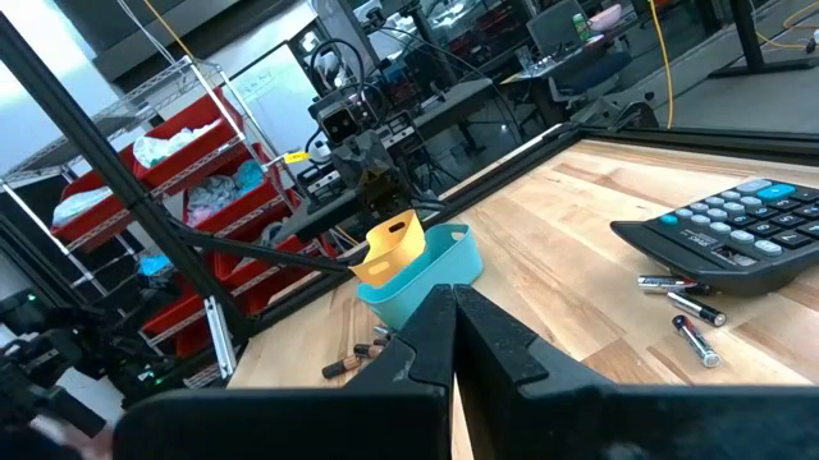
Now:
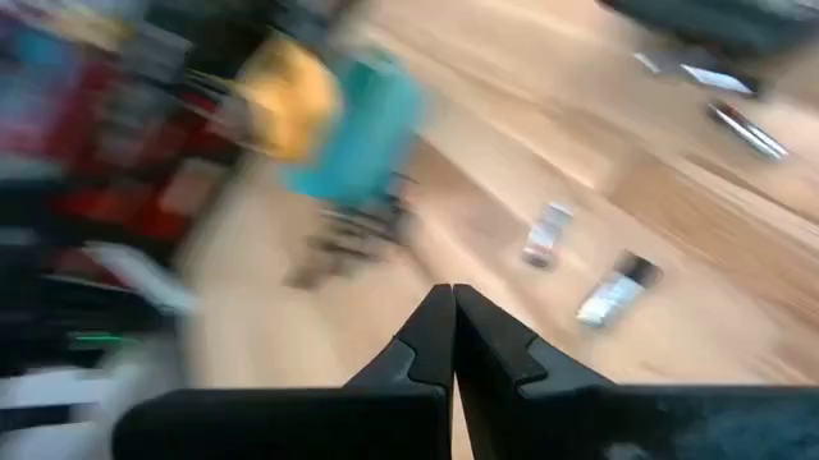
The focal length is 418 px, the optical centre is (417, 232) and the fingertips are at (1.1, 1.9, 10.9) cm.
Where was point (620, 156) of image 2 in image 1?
[605, 340]
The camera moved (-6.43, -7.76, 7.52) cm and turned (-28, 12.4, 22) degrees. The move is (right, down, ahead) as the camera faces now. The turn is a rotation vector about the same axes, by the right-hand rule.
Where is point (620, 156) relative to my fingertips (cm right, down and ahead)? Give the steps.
Same point in image 1: (605, 340)
Lens distortion: small
Without the rotation = (605, 340) rotated by (28, -12.4, -22) degrees = (495, 76)
Parallax in x = 495 − 620 = -125 px
Pixels from centre = 495 − 417 = 78 px
Depth = (focal length × move right − pixels from centre × move ahead) / parallax = (418 × (-6.43) − 78 × 7.52) / (-125) = (-2687.74 − 586.56) / (-125) = -3274.3 / (-125) = 26.2 cm
Right of the camera = (x − centre x) × depth / focal length = (620 − 417) × 26.2 / 418 = 12.7 cm
Down from the camera = (y − centre y) × depth / focal length = (156 − 232) × 26.2 / 418 = -4.8 cm
Offset = (right, down, depth) − fingertips = (12.7, -4.8, 26.2) − (1.1, 1.9, 10.9) = (11.6, -6.7, 15.3) cm
Between the fingers? no
